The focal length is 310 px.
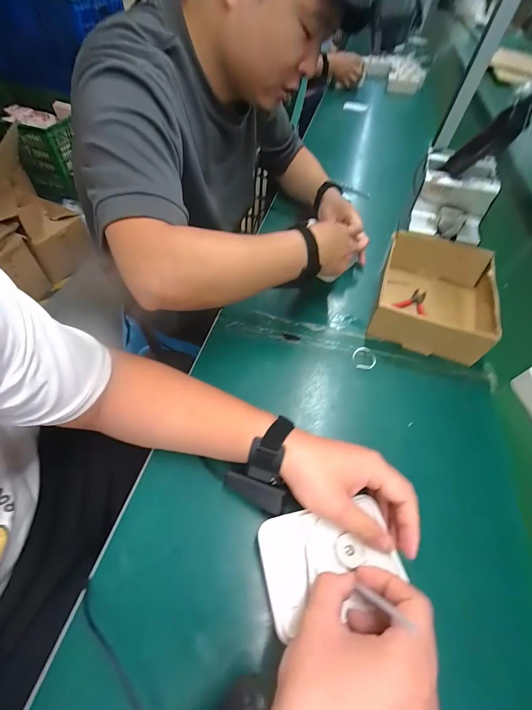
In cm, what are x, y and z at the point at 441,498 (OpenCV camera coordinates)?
(24.5, 20.0, 43.4)

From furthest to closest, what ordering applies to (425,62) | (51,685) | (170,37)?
(425,62) > (170,37) > (51,685)

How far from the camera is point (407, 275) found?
59.1cm

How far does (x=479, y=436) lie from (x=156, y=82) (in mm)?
627

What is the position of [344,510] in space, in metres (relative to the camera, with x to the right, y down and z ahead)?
(0.073, 0.144, 0.289)

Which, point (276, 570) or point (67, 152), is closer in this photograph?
point (276, 570)

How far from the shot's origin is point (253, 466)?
339 millimetres

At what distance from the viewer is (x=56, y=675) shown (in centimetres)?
27.0

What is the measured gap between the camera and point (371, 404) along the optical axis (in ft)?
1.484

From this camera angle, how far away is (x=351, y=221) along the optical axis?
55.6 centimetres

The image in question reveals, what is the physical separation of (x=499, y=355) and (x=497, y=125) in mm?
476

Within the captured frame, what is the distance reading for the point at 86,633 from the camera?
0.285 m

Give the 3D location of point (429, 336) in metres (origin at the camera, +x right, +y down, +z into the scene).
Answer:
(0.246, -0.028, 0.470)

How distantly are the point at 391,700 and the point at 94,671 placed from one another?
9.97 inches

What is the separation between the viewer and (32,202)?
1431 mm

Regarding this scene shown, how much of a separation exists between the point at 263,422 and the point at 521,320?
0.691 meters

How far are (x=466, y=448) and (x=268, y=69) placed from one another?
63.4 cm

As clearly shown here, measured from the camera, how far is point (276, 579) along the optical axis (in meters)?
0.292

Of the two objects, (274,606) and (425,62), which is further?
(425,62)

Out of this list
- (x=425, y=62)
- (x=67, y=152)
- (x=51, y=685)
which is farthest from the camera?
(x=67, y=152)

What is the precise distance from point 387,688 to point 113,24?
699mm

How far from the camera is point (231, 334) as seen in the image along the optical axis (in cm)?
51.6

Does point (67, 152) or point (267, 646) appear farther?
point (67, 152)
